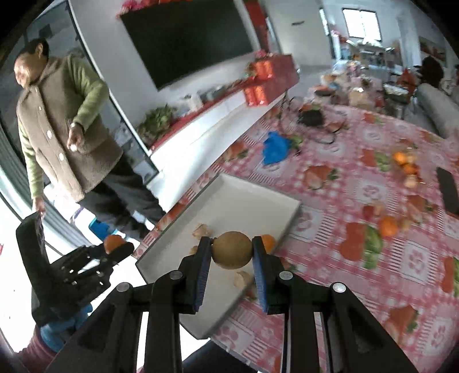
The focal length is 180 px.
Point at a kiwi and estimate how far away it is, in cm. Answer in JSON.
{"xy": [231, 249], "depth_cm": 10.9}
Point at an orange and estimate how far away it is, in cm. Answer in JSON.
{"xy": [268, 240], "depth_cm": 26.5}
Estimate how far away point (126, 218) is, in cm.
82.6
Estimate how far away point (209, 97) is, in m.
1.879
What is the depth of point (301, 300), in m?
0.061
